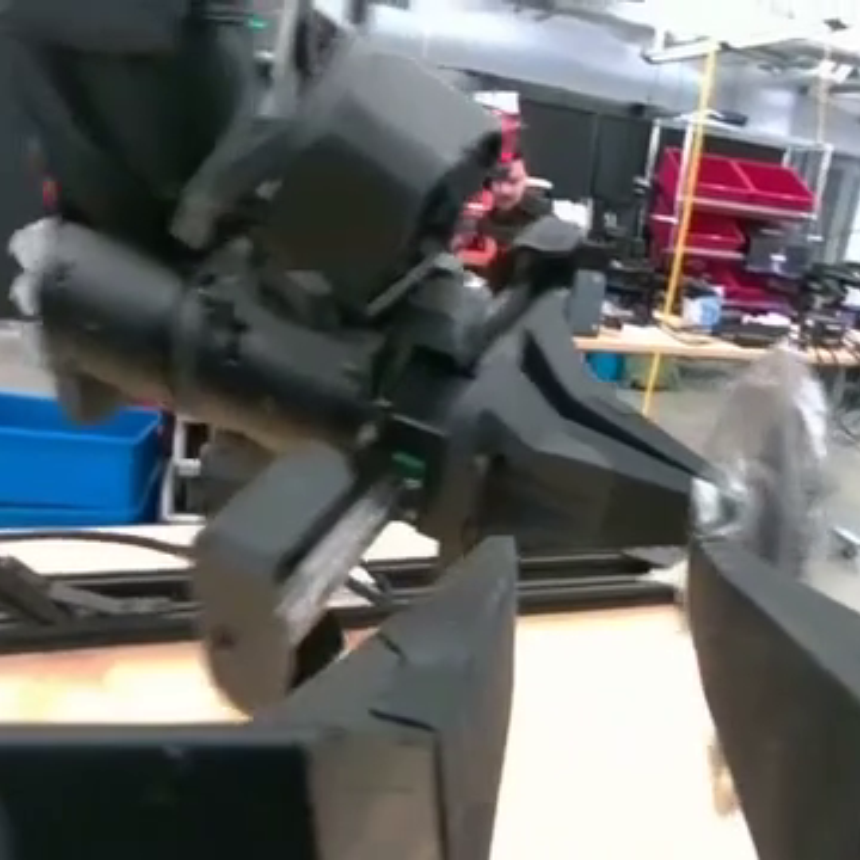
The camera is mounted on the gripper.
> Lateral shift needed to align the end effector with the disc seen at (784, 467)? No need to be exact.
Best guess: 4 centimetres right.
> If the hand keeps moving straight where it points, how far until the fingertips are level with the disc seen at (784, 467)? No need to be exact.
That'd be 5 centimetres.
